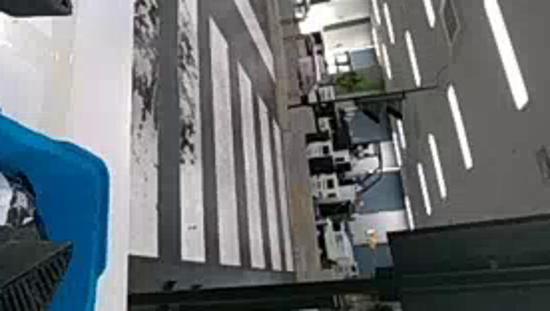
Can you tell me which is farther away, the spot at (331,180) or the spot at (519,262)?
=> the spot at (331,180)
Please report the distance between the lens and the spot at (469,10).
=> approx. 5.39m
Tell me the distance from the viewpoint to the spot at (545,176).
=> approx. 4.18m
For this image, is the spot at (333,38) less than 7m away from the camera?
=> nope
How far does the spot at (46,158) lie from the point of view of this shot?
=> approx. 0.40m
In three-dimensional space, how far apart are the spot at (331,180) and the spot at (46,158)?
=> approx. 9.15m
